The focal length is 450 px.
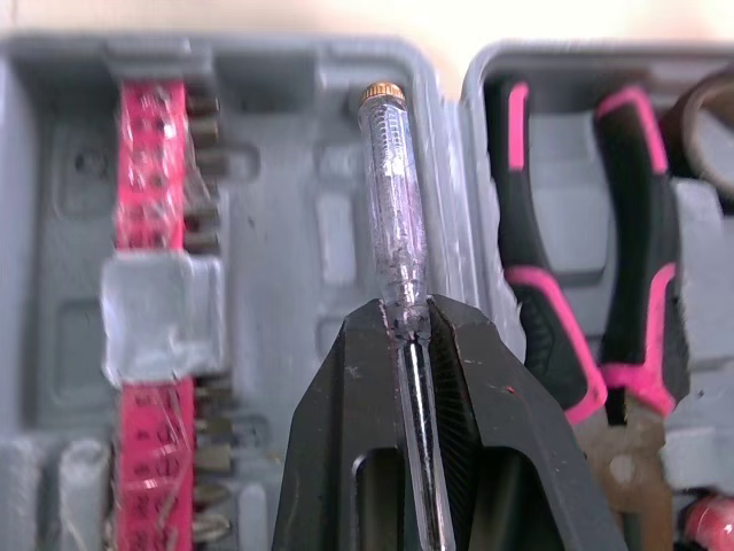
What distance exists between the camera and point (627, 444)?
11.9 centimetres

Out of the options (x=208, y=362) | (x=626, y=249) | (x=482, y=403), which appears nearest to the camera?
(x=482, y=403)

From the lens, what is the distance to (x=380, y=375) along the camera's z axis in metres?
0.068

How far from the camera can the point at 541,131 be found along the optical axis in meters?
0.139

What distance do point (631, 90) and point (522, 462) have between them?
0.129m

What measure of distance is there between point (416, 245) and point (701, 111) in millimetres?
115

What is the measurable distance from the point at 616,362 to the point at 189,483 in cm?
11.6

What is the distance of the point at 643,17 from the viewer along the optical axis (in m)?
0.158

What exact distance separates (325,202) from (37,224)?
76mm

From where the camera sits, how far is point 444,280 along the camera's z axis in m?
0.114

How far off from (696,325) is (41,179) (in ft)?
0.626

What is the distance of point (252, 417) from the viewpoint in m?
0.114

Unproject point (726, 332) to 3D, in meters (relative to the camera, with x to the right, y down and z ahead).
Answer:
(0.109, 0.016, 0.133)

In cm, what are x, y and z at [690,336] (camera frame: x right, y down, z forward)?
(9.6, 1.7, 13.0)

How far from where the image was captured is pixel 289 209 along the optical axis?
0.125 metres

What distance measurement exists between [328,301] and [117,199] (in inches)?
2.52

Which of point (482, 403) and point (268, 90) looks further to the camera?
point (268, 90)

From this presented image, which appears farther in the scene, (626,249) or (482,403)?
(626,249)

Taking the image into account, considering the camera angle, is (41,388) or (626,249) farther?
(626,249)

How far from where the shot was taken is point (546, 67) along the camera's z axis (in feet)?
0.431

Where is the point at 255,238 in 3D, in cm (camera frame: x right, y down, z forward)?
(-3.0, -1.1, 12.2)

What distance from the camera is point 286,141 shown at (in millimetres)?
129

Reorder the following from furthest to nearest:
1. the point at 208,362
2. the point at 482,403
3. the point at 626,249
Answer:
the point at 626,249, the point at 208,362, the point at 482,403
